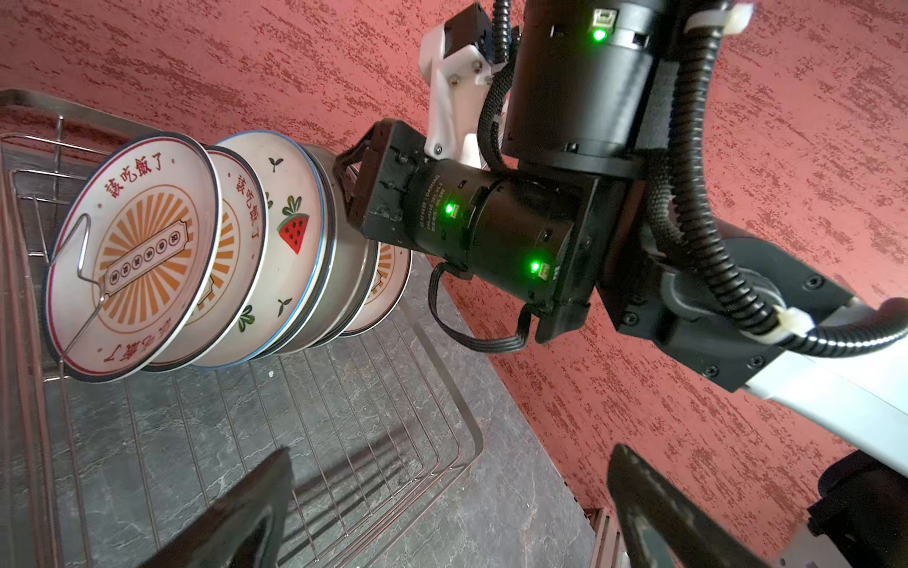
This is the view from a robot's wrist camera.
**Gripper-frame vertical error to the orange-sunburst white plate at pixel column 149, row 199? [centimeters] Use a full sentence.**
The gripper's vertical error to the orange-sunburst white plate at pixel column 149, row 199, expressed in its own frame, is 2.7 cm up.

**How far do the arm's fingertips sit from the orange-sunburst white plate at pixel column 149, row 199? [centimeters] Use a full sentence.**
The separation between the fingertips and the orange-sunburst white plate at pixel column 149, row 199 measures 31.6 cm.

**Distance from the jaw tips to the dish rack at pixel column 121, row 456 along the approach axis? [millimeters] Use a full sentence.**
In the gripper's forward direction, the gap from the tips to the dish rack at pixel column 121, row 456 measures 96 mm.

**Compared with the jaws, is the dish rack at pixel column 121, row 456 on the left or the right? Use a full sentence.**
Relative to the gripper, the dish rack at pixel column 121, row 456 is on the left.

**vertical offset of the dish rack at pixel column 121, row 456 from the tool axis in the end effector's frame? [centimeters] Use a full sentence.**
The up/down offset of the dish rack at pixel column 121, row 456 from the tool axis, in the gripper's own frame, is 13.0 cm down.

